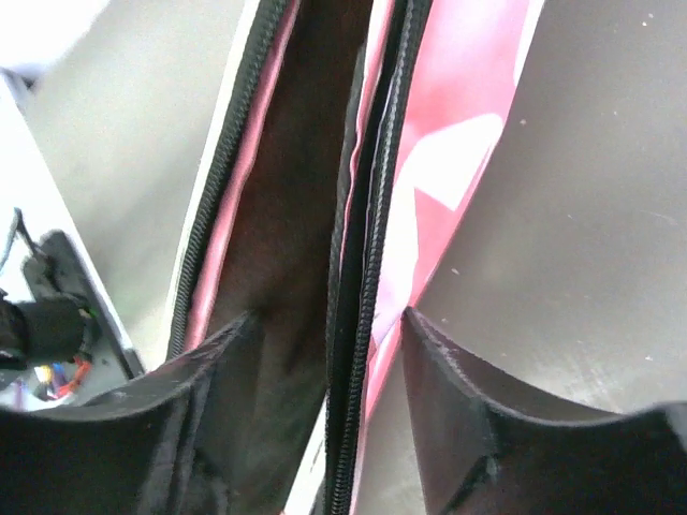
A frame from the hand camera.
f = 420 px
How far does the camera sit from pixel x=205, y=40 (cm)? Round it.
Approx. 36 centimetres
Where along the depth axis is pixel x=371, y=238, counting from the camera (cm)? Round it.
Approx. 11 centimetres
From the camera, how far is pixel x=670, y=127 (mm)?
Approx. 239 millimetres
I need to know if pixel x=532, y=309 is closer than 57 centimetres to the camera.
Yes
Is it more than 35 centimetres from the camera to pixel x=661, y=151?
No
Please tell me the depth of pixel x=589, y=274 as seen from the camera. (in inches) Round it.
Approx. 10 inches
